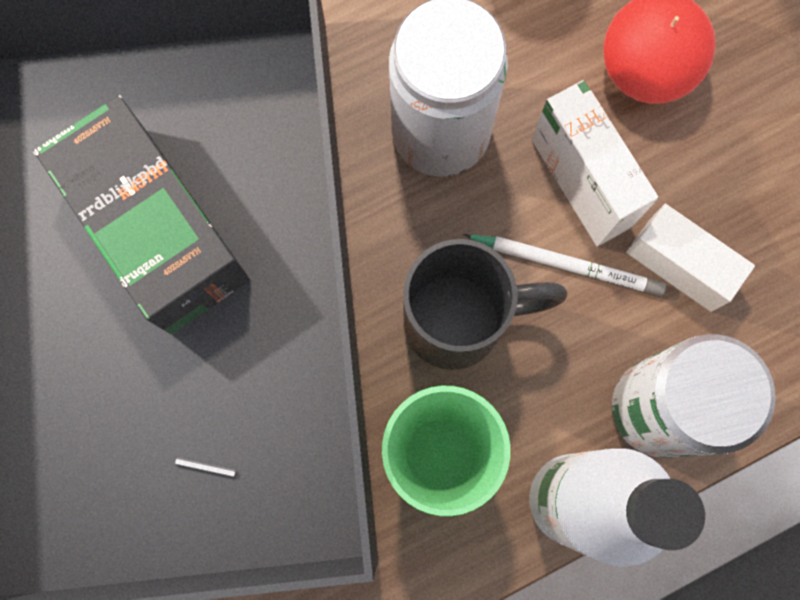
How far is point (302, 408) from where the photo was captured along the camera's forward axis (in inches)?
25.29

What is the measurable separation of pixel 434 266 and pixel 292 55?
19.9 centimetres

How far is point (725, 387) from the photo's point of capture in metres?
0.525

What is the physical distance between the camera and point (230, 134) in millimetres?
677

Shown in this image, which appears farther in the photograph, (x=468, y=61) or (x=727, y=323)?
(x=727, y=323)

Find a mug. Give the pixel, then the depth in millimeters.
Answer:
(466,302), 654 millimeters

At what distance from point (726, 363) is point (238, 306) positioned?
0.319m

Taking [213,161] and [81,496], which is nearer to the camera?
[81,496]

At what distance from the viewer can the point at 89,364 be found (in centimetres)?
64.8

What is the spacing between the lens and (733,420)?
522mm

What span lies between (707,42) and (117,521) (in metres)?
0.499

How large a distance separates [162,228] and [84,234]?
0.098 meters

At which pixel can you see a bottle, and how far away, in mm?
(615,506), 444 mm

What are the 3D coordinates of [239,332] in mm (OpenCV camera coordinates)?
(-109, 22, 652)

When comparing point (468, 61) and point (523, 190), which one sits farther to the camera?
point (523, 190)

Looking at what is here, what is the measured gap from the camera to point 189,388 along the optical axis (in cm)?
64.5

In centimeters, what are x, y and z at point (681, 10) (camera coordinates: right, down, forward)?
(18.4, -18.9, 62.5)

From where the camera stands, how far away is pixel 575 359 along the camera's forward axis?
2.135 feet

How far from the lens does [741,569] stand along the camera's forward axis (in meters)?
1.275
